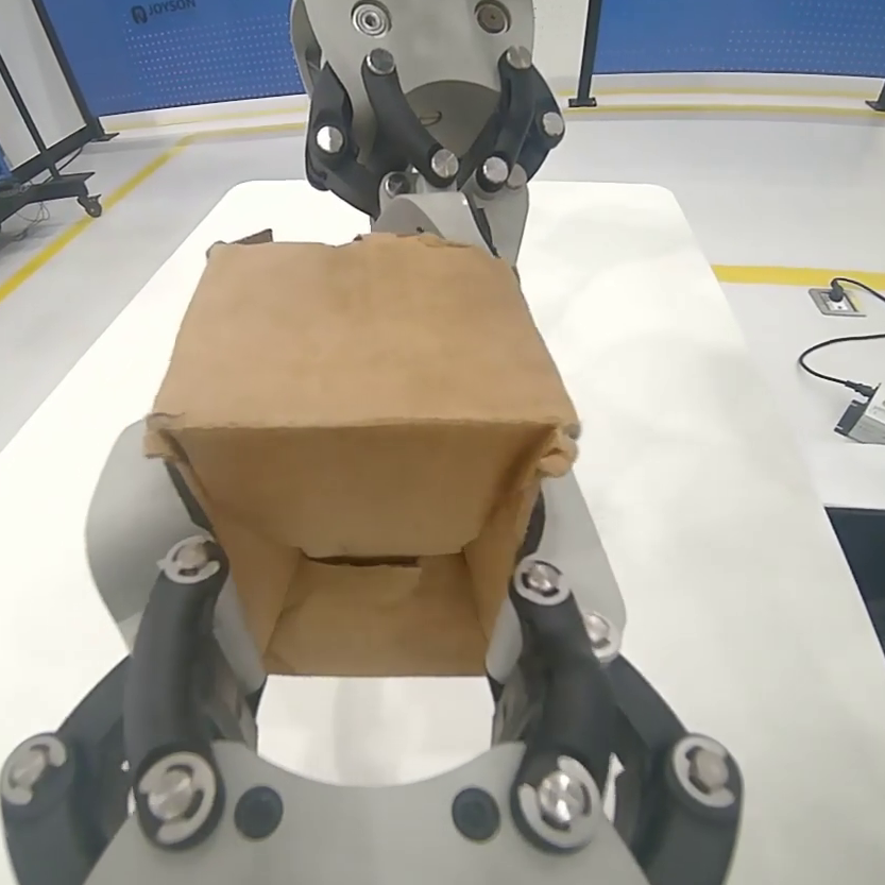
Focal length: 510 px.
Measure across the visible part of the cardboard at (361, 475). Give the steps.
Physical span ≈ 10.1 cm
Edge pixels: (361, 238), (361, 675)
Span in pixels = 675 - 238 = 437 px
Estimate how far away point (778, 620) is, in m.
0.268
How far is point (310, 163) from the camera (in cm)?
15.6
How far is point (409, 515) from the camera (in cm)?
9.6
